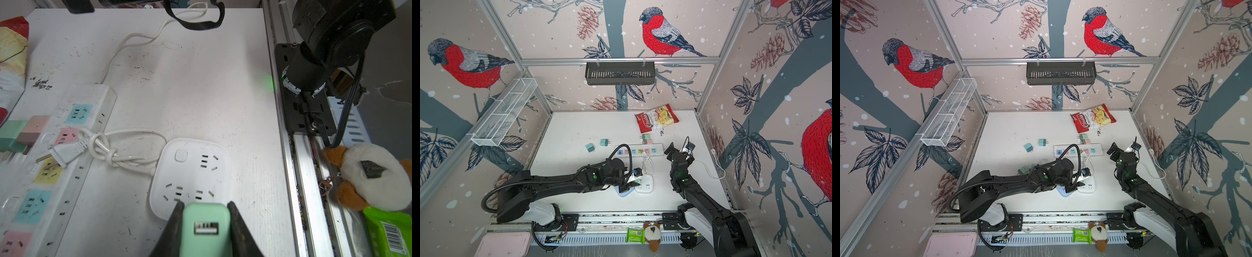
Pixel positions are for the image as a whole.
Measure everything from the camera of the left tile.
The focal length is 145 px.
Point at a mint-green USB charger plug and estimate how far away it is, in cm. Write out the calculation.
Location: (206, 231)
Edges: (182, 229), (229, 229)
Span in the image = 229 - 182 = 47 px
True span ≈ 2.4 cm
Distance from the camera = focal length * true span / span in the image = 145 * 2.4 / 47 = 7.4 cm
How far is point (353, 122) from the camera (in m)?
0.23
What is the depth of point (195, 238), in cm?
7.0
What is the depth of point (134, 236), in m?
0.19
